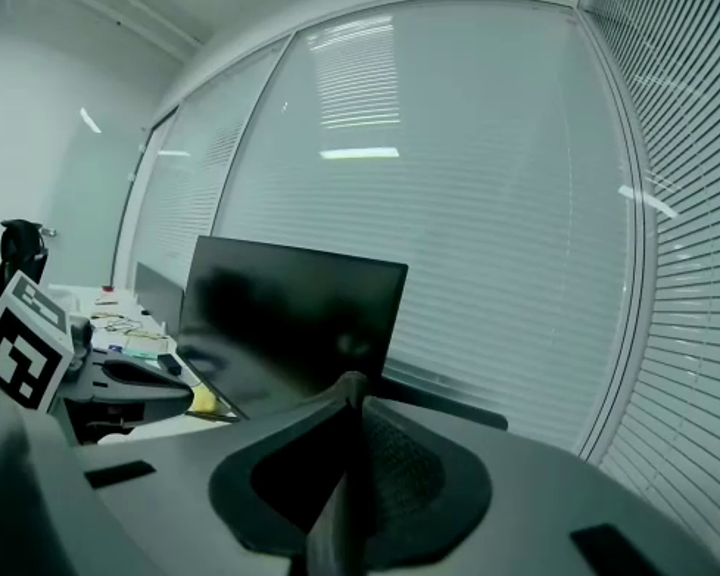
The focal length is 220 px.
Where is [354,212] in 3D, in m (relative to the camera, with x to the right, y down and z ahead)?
(-0.014, -0.183, 0.526)

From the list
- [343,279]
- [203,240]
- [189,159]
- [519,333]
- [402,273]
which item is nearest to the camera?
[402,273]

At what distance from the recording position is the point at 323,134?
58.8cm

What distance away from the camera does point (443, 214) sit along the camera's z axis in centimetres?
44.3

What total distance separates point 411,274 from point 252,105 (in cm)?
97.5

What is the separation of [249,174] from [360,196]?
1.573ft

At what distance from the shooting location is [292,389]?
0.321m

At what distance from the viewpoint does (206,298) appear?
0.467 m

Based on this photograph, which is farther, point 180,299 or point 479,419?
point 180,299

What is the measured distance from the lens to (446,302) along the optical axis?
1.417 feet

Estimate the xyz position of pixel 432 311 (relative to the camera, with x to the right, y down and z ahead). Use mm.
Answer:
(149, 48, 443)

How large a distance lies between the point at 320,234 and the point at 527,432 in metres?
0.658

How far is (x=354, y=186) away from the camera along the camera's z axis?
0.532 metres

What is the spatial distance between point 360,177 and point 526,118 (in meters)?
0.433

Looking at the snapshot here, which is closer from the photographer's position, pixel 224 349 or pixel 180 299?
pixel 224 349

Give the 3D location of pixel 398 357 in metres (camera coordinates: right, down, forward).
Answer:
(0.084, 0.151, 0.466)

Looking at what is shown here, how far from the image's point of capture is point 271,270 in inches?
14.60

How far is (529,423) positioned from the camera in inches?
13.31

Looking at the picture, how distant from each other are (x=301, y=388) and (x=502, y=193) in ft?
1.727

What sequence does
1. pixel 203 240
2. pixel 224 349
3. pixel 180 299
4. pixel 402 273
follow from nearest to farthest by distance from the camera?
1. pixel 402 273
2. pixel 224 349
3. pixel 203 240
4. pixel 180 299

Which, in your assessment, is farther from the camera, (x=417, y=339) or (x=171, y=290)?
(x=171, y=290)

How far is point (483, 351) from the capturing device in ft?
1.293

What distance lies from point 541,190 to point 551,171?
57mm
